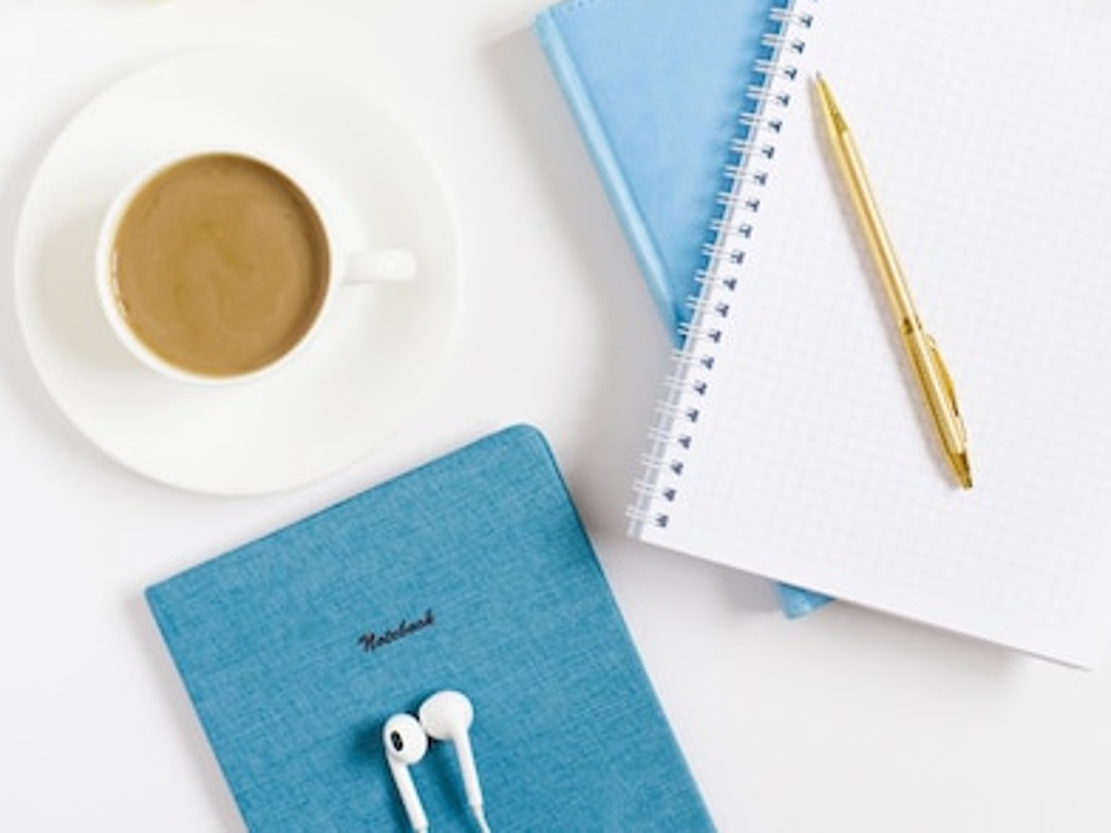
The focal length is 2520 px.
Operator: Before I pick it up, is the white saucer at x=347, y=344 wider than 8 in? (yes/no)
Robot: no
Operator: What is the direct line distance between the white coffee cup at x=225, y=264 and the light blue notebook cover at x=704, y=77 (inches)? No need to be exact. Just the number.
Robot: 6
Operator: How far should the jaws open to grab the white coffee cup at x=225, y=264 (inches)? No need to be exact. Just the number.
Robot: 3
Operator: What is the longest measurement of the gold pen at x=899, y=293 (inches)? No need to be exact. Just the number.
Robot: 5
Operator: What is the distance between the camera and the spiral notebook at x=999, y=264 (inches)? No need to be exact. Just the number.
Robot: 31
